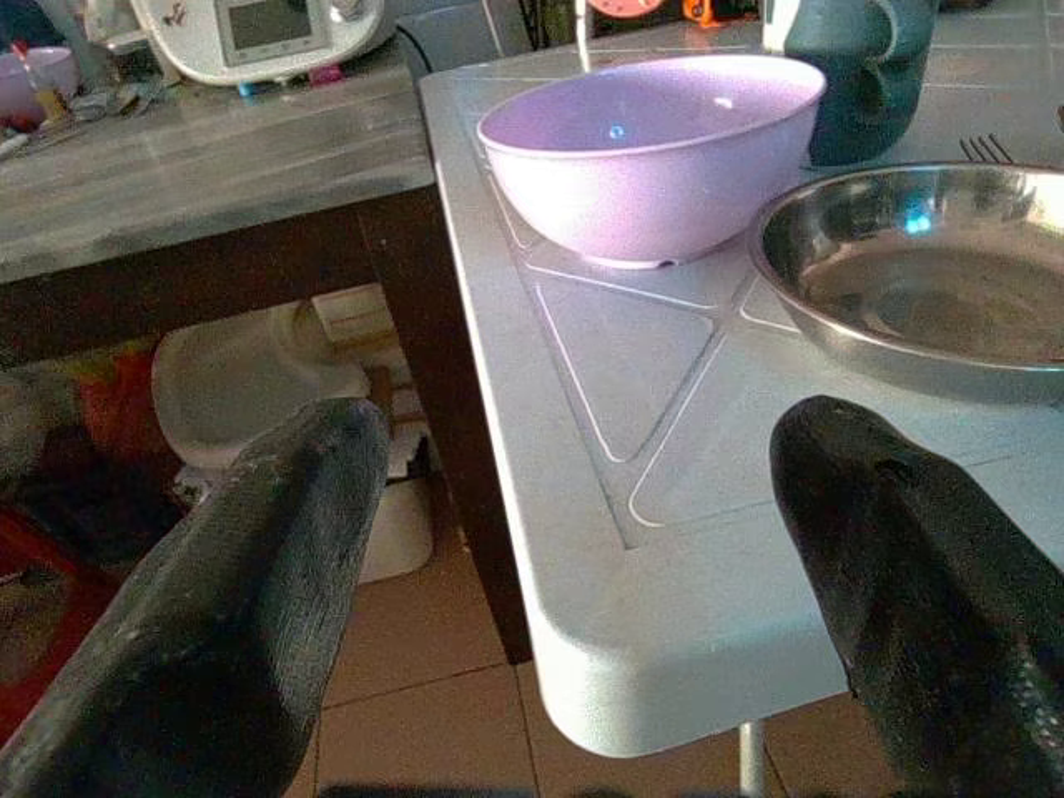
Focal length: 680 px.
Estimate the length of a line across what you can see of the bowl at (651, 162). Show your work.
Physical span ≈ 12.1 cm
Opposite edges: (503, 192), (811, 131)
Apparent span = √((811 − 503)² + (192 − 131)²) = 314 px
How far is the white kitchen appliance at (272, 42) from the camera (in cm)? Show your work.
Physical span ≈ 24.4 cm
Opposite edges: (157, 42), (381, 42)
Apparent span = 381 − 157 = 224 px
Depth = focal length × physical span ÷ apparent span = 680 × 24.4 ÷ 224 = 74.1 cm
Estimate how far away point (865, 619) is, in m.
0.077
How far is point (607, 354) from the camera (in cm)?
25.2
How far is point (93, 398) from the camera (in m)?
1.013
